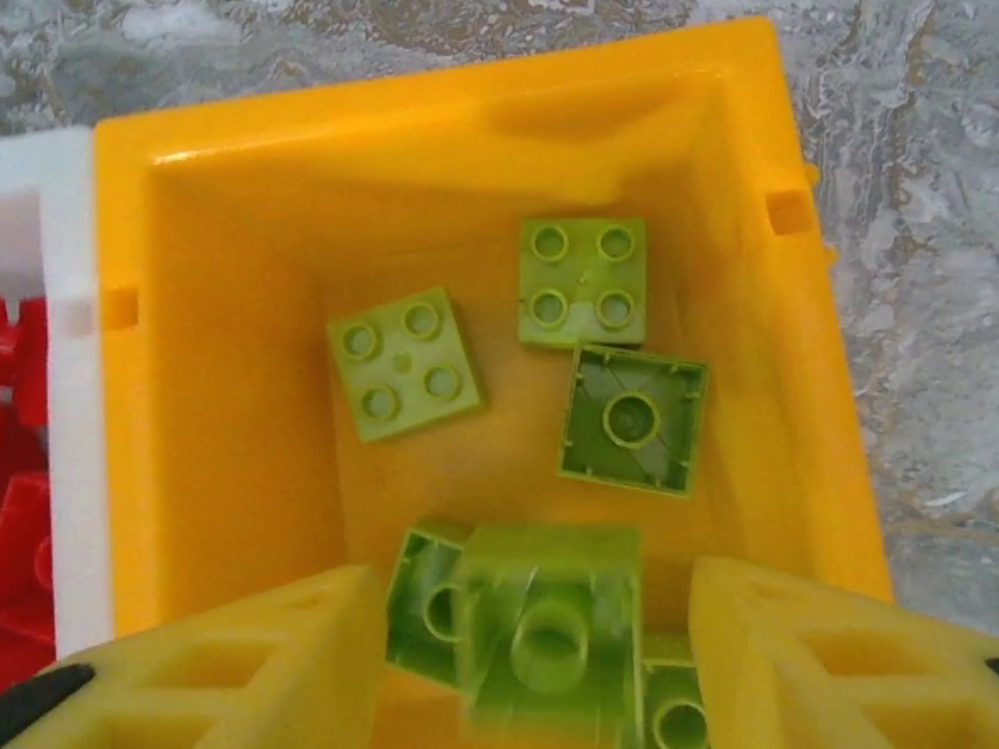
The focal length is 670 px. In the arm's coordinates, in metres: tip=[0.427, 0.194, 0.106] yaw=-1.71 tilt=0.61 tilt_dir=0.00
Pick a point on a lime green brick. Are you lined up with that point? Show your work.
Lime green brick: pixel (554, 630)
Spot straight below the gripper: (559, 546)
Error right in the picture ~ -0.001 m
Error up in the picture ~ -0.014 m
Picture right, in the arm's axes = (cos(yaw), sin(yaw)) = (cos(-1.71), sin(-1.71)) = (-0.139, -0.990)
Picture up, in the arm's axes = (-sin(yaw), cos(yaw)) = (0.990, -0.139)
Move = error right * picture right + error up * picture up = -0.001 * (-0.139, -0.990) + (-0.014) * (0.990, -0.139) = (-0.014, 0.003) m
New position = tip + move = (0.427, 0.194) + (-0.014, 0.003) = (0.413, 0.197) m
Distance to move = sqrt((-0.014)**2 + 0.003**2) = 0.014 m
Lined up (within 0.02 m)? 0.014 < 0.02, so yes
